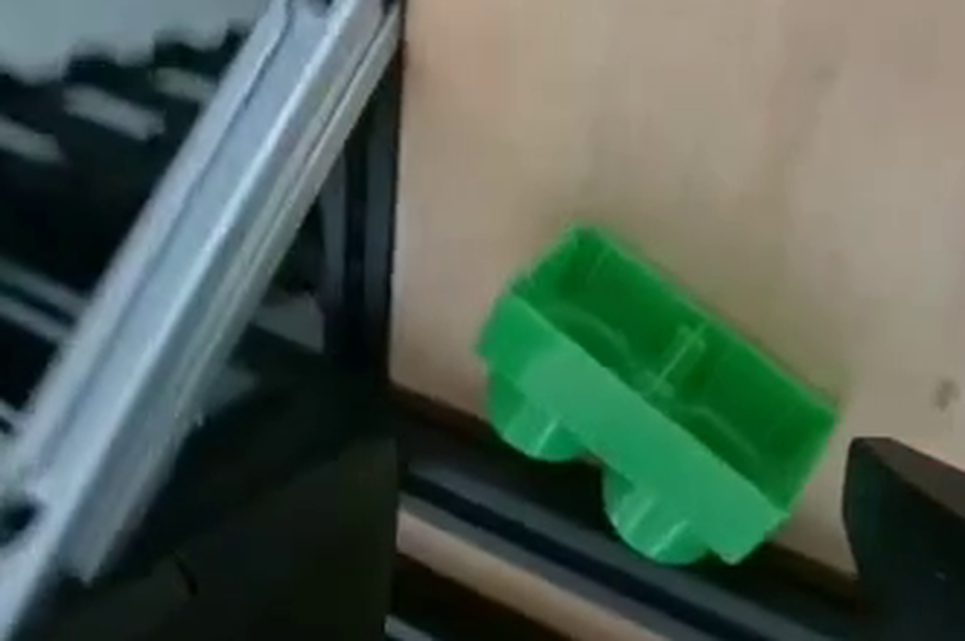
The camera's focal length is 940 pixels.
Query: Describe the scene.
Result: A green plastic block with an open, hollow side and two rounded bumps lies on a light wood-like surface, by a dark edge. A silver metal bar runs diagonally on the left, with dark shapes behind it. Black parts, likely the gripper's, show at the bottom of the view.
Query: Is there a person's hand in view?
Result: No, none is visible.
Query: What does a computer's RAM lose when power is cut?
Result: Its stored data.
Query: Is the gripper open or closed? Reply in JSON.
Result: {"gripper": "open"}
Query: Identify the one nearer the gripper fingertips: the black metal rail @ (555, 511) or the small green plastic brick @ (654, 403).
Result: Pretty sure it's the small green plastic brick.
